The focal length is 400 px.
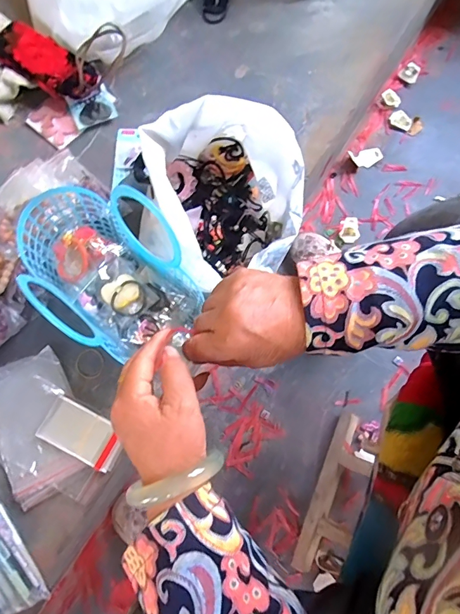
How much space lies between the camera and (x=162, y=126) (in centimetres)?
55.3

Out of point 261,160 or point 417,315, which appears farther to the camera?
point 261,160

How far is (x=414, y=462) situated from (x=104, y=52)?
805mm

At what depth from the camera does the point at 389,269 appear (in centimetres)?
30.4

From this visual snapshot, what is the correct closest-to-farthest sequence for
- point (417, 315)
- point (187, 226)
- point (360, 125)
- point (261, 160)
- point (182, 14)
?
point (417, 315)
point (187, 226)
point (261, 160)
point (182, 14)
point (360, 125)

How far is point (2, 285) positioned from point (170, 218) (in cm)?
27.1

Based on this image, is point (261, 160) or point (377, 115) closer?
point (261, 160)

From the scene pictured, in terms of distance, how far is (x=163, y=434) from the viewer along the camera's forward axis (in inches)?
10.87

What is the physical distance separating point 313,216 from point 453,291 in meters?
0.626

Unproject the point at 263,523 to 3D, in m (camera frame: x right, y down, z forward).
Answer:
(0.065, 0.414, 0.765)

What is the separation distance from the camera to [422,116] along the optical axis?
0.956 metres

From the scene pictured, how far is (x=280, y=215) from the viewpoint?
0.618 meters

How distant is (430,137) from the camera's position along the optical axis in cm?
95.7

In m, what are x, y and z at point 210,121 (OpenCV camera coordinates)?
(-0.028, -0.263, 0.567)

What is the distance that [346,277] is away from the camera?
30.5cm

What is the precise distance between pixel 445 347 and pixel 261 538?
0.608 metres

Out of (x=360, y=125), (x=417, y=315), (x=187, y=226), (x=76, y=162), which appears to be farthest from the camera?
(x=360, y=125)

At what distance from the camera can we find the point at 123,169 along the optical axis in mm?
702

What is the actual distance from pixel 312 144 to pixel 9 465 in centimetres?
71.0

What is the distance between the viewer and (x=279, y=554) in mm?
738

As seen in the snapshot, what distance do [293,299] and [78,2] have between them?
733 mm

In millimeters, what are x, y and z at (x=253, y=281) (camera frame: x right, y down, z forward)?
(18, -20, 312)

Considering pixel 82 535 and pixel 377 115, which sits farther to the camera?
pixel 377 115
